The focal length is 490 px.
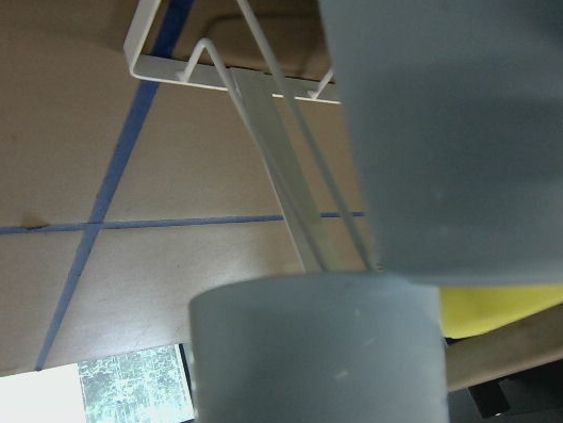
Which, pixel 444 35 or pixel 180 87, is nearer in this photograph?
pixel 444 35

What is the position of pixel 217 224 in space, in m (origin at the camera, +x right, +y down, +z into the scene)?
(-0.054, 0.011, 0.413)

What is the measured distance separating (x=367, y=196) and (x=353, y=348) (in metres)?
0.028

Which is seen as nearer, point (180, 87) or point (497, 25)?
point (497, 25)

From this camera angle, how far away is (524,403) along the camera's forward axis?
668 mm

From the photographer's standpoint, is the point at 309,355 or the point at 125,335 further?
the point at 125,335

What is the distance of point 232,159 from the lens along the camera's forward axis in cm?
32.8

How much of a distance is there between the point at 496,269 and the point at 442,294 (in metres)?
0.128

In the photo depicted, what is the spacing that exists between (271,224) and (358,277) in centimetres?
35.8

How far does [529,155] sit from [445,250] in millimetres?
19

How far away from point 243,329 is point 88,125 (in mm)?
199

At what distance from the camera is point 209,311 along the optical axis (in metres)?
0.102

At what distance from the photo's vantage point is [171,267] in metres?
0.467

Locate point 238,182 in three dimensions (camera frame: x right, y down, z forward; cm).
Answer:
(-3.1, -2.1, 36.1)

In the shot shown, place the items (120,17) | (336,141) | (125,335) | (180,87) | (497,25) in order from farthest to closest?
(125,335) > (336,141) > (180,87) > (120,17) > (497,25)

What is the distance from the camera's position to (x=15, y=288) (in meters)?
0.402

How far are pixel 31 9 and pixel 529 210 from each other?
0.192 meters

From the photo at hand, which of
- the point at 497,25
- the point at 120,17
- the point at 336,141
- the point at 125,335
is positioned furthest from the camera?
the point at 125,335

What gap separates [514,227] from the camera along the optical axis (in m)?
0.074

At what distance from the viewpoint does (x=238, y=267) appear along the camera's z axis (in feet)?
1.730

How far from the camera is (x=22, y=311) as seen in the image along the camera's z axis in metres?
0.450

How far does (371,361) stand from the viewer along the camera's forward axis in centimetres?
9.0

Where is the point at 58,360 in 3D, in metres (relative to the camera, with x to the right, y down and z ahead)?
(-0.291, 0.194, 0.634)
